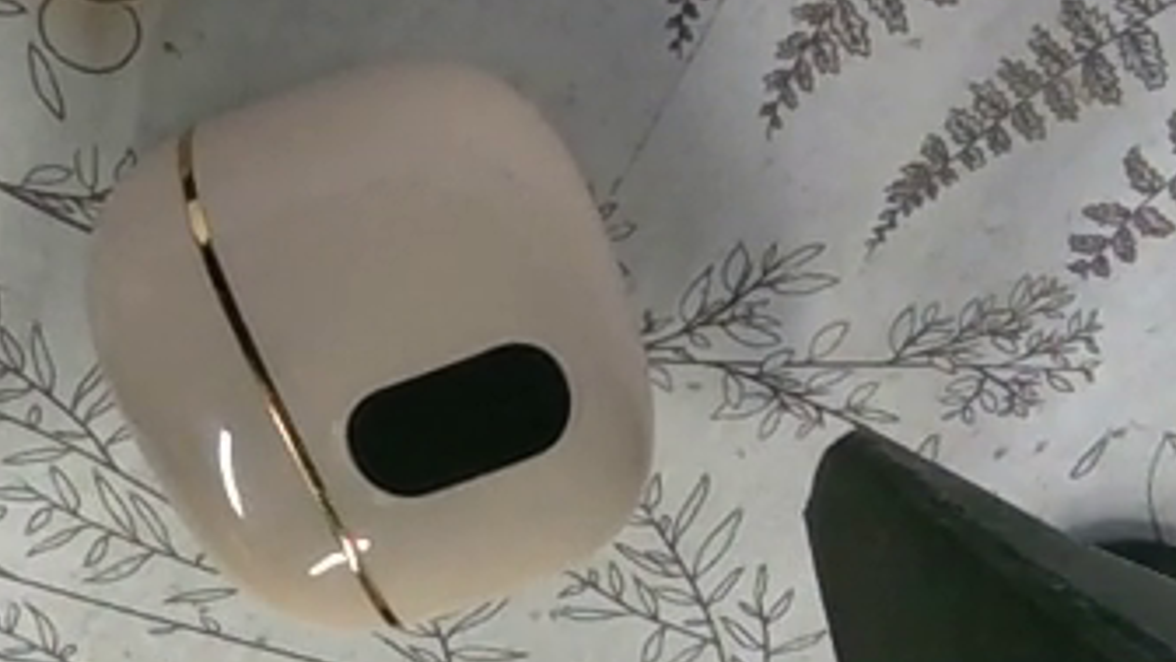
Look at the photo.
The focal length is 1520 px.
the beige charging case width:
4 cm
